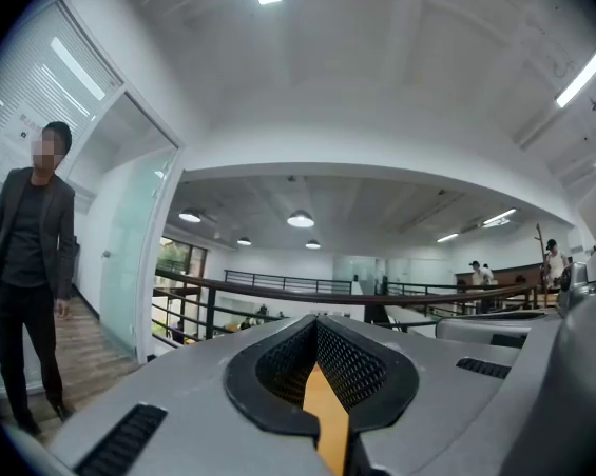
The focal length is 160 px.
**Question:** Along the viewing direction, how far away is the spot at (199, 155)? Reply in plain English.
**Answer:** The spot at (199, 155) sits about 1.66 metres away.

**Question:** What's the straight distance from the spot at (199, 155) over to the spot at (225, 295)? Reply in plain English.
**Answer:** Just about 6.30 metres.

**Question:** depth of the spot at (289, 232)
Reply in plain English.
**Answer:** The camera is 6.57 metres from the spot at (289, 232).

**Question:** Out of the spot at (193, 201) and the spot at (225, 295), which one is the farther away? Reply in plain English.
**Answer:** It would be the spot at (225, 295).

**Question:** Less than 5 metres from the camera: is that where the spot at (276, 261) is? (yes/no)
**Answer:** no

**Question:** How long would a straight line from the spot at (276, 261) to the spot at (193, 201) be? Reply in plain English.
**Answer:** Somewhere around 3.82 metres.

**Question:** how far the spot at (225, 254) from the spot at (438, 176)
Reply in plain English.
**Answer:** Straight line: 7.49 metres.

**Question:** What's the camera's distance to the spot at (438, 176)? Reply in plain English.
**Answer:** Looks like 1.17 metres.

